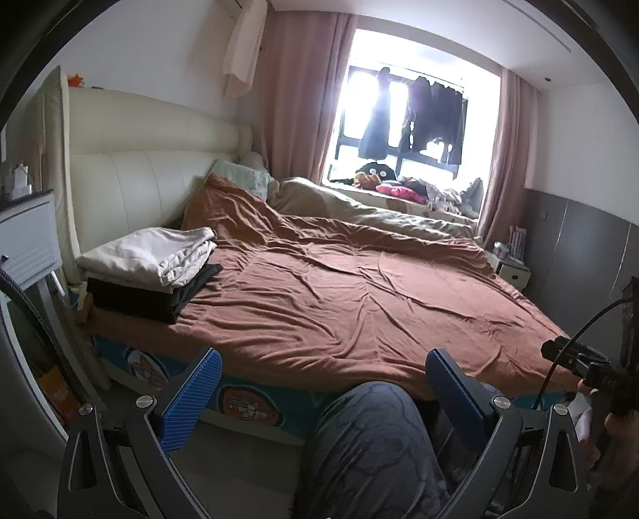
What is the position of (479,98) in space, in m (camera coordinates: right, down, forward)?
(1.762, -1.981, 1.739)

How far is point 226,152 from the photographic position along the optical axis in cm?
153.7

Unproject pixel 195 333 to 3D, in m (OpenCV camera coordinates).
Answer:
(-0.250, 0.115, 0.442)

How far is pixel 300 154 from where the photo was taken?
1.82 meters

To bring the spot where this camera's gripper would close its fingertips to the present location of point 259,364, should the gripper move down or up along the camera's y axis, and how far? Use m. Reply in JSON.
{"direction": "down", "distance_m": 0.125}

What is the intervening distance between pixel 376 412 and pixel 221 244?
0.85 m

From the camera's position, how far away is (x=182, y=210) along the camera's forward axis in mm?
1056

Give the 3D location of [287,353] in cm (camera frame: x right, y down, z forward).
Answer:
(-6.0, 14.2, 44.2)

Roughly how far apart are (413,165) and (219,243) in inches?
99.41

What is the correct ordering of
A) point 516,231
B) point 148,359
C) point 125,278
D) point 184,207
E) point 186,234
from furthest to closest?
point 516,231 > point 184,207 > point 186,234 > point 148,359 > point 125,278

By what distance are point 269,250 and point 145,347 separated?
0.64m

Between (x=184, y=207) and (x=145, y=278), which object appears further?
(x=184, y=207)

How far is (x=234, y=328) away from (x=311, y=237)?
0.77m

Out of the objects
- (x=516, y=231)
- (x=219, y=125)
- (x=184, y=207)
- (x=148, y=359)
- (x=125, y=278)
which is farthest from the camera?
(x=516, y=231)

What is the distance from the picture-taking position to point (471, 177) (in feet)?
7.29

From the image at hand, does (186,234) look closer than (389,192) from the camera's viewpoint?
Yes

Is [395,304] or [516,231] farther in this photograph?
[516,231]

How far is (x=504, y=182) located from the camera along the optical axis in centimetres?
159.9

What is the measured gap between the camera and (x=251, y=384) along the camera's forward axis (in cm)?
45.0

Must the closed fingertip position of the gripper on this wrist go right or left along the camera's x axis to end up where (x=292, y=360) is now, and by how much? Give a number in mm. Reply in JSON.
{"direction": "left", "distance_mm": 51}

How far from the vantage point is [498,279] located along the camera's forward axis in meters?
1.09

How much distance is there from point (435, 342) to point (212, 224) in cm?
96.5

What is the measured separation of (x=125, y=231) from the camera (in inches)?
27.43

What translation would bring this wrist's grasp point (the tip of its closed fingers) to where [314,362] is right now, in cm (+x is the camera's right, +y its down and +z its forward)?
(-1.1, 12.1, 30.1)

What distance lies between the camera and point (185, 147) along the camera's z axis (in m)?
1.05

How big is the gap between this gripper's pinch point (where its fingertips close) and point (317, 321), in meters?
0.44

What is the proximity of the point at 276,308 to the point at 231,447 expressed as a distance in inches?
17.18
